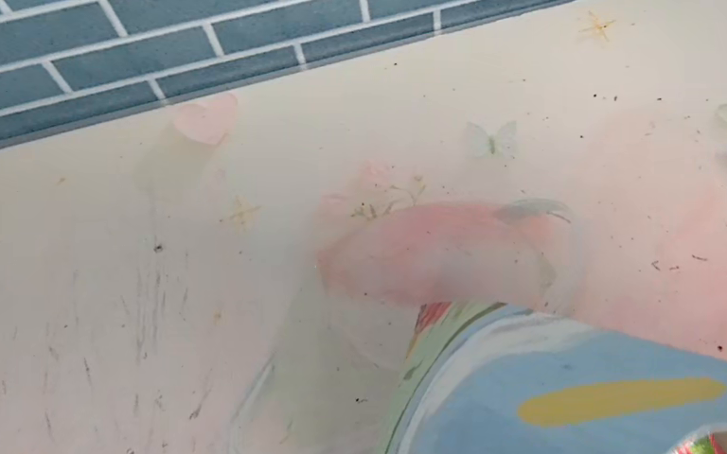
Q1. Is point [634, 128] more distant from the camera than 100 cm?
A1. no

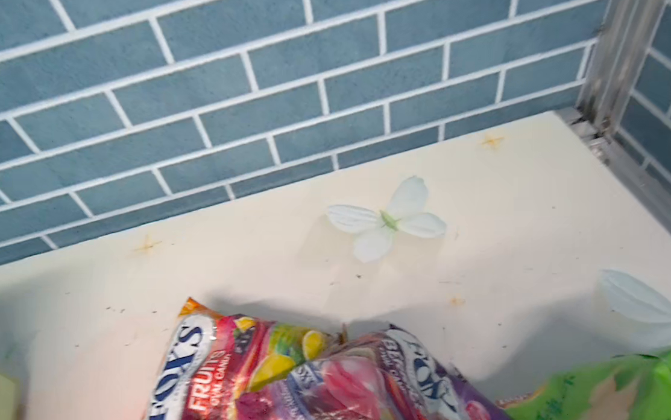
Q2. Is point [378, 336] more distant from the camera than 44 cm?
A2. no

